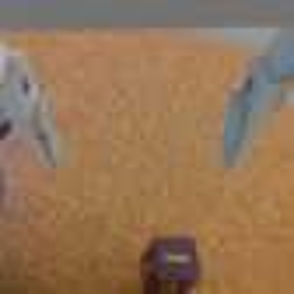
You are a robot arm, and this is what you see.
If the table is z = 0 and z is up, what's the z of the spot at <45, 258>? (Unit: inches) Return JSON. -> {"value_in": 0.0}
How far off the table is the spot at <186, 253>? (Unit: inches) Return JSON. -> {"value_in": 1.4}
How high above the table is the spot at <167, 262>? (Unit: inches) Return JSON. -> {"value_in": 1.4}
